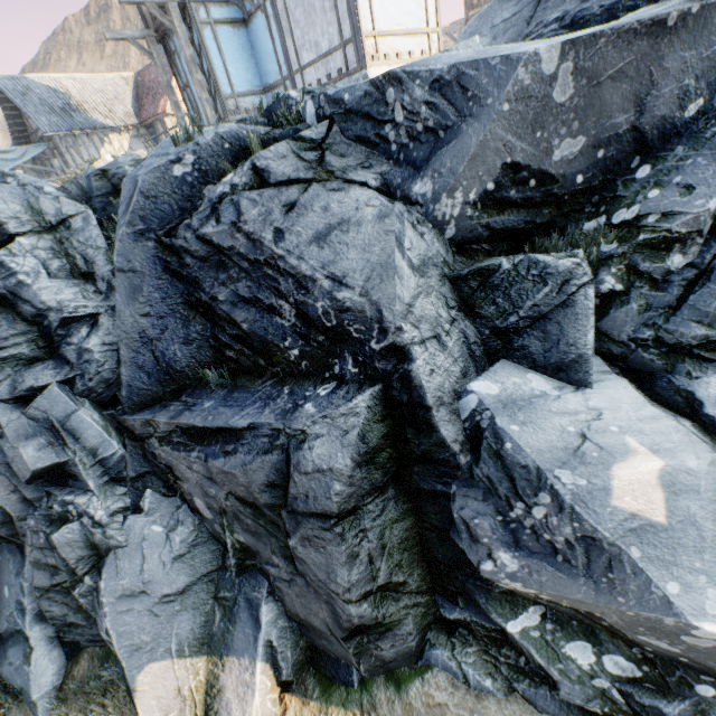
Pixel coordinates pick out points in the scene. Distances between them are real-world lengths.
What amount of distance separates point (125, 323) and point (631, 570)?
7285 millimetres

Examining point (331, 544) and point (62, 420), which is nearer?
point (331, 544)

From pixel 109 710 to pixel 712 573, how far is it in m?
8.51

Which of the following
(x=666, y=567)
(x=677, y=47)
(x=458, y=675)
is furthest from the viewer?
(x=458, y=675)

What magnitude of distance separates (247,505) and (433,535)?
268cm

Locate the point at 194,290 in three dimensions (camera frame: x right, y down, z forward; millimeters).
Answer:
(-2557, -1056, 5586)

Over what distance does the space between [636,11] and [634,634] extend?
782cm

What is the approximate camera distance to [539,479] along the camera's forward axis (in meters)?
3.88

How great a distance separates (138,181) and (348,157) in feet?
10.8

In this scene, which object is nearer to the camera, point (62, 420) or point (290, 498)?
point (290, 498)

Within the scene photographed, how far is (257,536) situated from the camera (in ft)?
17.4

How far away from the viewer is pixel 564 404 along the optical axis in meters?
4.48

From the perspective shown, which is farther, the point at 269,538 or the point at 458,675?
the point at 458,675

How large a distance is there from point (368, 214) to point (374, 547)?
4391 millimetres

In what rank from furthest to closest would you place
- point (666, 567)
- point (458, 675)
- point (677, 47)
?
point (458, 675) → point (677, 47) → point (666, 567)

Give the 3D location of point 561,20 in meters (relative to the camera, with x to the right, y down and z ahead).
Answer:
(3.08, -5.11, 5.42)

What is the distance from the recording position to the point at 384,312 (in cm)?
431

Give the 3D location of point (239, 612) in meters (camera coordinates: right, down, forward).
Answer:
(-1.88, 4.06, 5.71)

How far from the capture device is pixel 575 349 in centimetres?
473

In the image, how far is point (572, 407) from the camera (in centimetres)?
445

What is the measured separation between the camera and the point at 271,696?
5461 millimetres

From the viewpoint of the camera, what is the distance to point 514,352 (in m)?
4.90

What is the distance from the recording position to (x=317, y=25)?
9.08 metres
